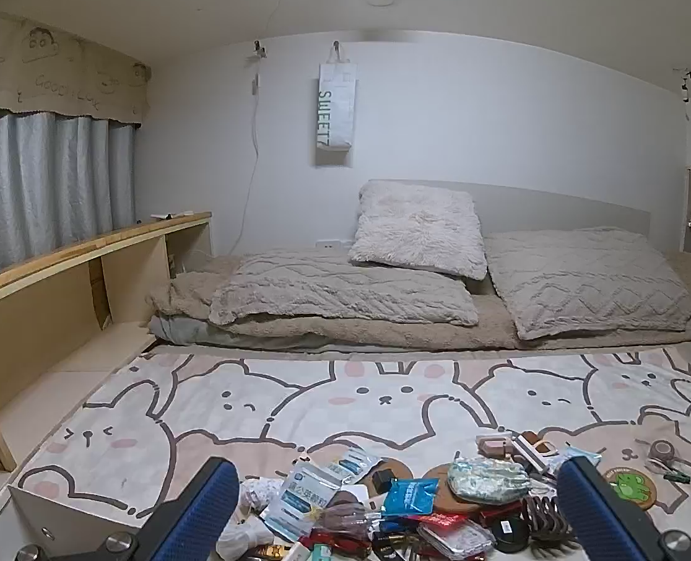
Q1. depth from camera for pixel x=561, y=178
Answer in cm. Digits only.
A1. 121.5

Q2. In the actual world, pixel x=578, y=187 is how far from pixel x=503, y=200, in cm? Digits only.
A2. 32.5

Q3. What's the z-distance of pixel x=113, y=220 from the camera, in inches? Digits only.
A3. 45.9

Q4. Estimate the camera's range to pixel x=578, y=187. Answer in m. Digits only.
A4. 1.215

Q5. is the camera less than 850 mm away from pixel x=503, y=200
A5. Nope

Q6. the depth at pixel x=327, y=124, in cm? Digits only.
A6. 113.6

